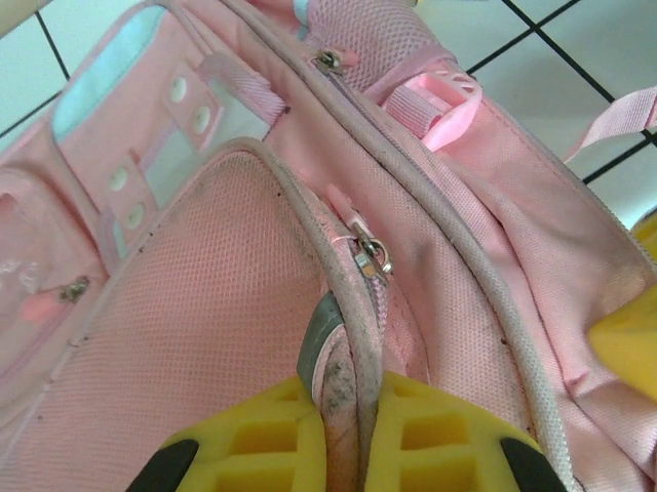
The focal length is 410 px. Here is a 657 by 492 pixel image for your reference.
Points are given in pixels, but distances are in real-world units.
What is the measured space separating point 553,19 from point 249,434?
0.306m

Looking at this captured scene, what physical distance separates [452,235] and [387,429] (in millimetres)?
56

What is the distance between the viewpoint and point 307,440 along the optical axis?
0.064 m

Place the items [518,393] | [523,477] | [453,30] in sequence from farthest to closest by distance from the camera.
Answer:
1. [453,30]
2. [518,393]
3. [523,477]

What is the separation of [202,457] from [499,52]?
0.290m

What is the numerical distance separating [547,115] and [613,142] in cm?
3.9

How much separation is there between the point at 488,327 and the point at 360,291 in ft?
0.119

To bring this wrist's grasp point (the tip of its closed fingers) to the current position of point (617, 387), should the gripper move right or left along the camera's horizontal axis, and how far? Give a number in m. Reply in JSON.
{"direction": "right", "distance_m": 0.096}

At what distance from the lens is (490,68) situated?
0.261 meters

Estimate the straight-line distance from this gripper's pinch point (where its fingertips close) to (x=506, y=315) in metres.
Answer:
0.045

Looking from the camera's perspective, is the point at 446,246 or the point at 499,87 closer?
the point at 446,246

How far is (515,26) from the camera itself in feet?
0.864

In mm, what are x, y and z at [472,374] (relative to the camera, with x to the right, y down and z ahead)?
(35, 30, 96)

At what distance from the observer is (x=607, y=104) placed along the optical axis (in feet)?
0.786

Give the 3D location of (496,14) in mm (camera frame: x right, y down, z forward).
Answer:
(113, -156, 268)

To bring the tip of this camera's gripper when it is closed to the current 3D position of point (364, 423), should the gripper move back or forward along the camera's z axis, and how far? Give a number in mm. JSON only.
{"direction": "back", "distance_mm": 25}

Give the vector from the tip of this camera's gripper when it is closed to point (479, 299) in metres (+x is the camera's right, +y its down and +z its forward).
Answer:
(0.036, -0.022, 0.006)

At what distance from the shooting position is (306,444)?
63 mm

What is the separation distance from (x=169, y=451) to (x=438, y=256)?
75mm

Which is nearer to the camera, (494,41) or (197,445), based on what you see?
(197,445)

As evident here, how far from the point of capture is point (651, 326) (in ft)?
0.348

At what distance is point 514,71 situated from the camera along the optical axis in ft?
0.842

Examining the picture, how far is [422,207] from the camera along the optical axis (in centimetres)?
11.0

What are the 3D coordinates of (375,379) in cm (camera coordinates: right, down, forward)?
(0.9, 2.4, 7.3)

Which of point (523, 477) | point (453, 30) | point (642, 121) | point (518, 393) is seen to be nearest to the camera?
point (523, 477)

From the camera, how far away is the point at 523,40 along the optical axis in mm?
260

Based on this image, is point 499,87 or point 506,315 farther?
point 499,87
